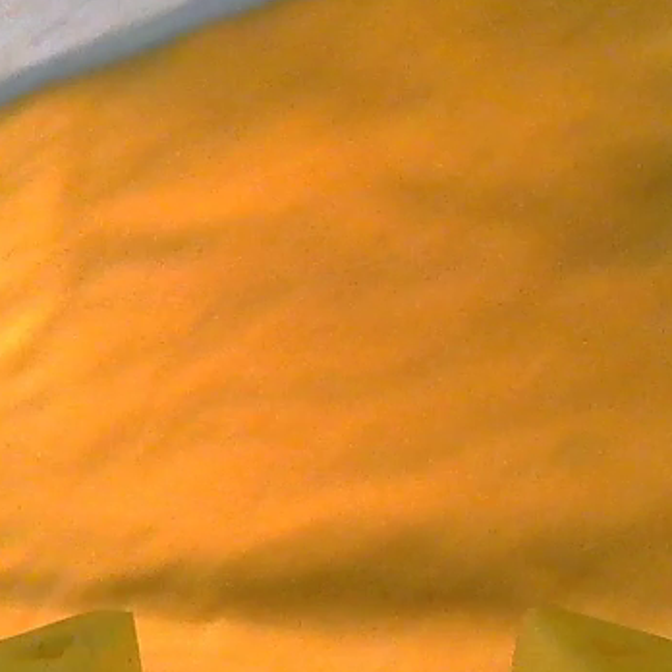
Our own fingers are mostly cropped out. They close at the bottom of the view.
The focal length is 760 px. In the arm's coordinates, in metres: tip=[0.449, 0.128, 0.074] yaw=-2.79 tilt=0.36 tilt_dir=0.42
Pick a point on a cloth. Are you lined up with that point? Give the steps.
Cloth: pixel (472, 284)
Going straight down, the gripper lands at: (435, 410)
Gap right in the picture ≈ 0.005 m
Gap up in the picture ≈ 0.026 m
Picture right, in the arm's axes = (cos(yaw), sin(yaw)) = (cos(-2.79), sin(-2.79)) = (-0.939, -0.344)
Picture up, in the arm's axes = (-sin(yaw), cos(yaw)) = (0.344, -0.939)
Move = gap right * picture right + gap up * picture up = 0.005 * (-0.939, -0.344) + 0.026 * (0.344, -0.939) = (0.004, -0.026) m
Goal = tip + move = (0.449, 0.128) + (0.004, -0.026) = (0.453, 0.102) m
Length of the move = sqrt(0.004^2 + (-0.026)^2) = 0.026 m
Lined up (within 0.02 m)? 0.026 >= 0.02, so no
